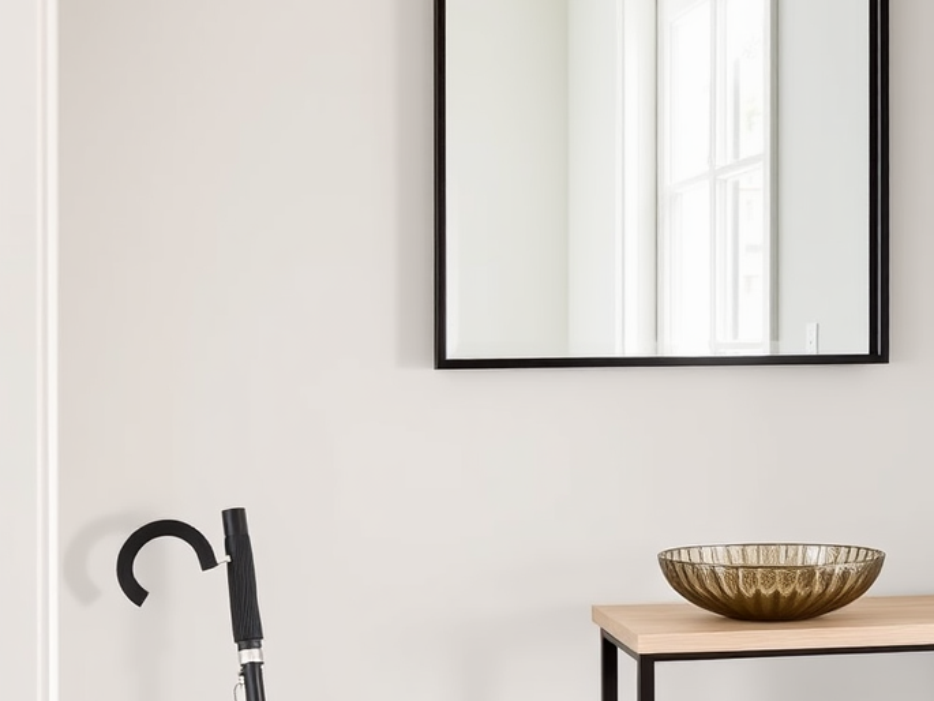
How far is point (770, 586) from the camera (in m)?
2.44
